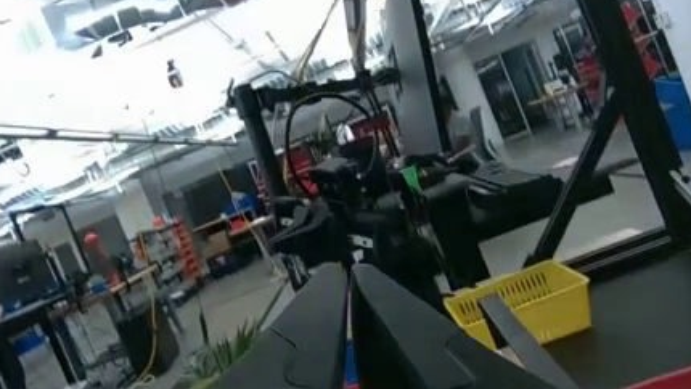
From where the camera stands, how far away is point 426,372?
64 mm

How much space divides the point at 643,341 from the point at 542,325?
3.92 inches

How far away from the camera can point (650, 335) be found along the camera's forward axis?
0.587 m

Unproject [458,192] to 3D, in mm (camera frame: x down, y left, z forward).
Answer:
(-5, -238, 1137)

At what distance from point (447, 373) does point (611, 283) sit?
2.493ft

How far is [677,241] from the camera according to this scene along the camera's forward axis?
2.459 ft

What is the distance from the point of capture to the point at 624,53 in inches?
28.36

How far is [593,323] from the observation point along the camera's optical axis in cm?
65.2

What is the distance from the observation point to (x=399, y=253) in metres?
0.722

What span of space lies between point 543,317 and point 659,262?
241mm

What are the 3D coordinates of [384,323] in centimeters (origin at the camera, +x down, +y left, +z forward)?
(1.9, -0.6, 7.8)

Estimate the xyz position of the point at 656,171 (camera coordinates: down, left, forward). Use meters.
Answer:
(-0.032, -0.418, 0.738)

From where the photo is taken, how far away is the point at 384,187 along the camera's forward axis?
71.4cm

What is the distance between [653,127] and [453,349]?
777mm

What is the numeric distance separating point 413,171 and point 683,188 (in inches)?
20.85

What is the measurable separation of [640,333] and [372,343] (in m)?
0.618

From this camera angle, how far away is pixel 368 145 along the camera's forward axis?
2.252 feet

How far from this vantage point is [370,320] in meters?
0.084
